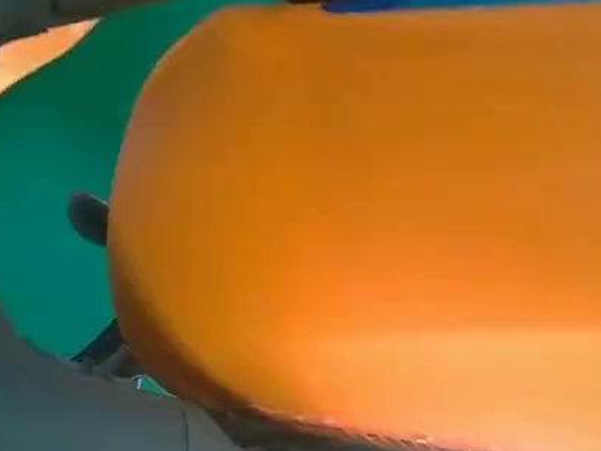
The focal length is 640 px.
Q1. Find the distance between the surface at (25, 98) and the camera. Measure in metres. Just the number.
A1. 0.224

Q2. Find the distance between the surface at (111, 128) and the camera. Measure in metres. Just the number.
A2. 0.243

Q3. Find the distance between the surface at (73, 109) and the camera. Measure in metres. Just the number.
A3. 0.233

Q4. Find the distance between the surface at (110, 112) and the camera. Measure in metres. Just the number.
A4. 0.240

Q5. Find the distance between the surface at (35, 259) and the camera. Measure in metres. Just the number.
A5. 0.249

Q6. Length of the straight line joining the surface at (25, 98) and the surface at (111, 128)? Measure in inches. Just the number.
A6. 1.2

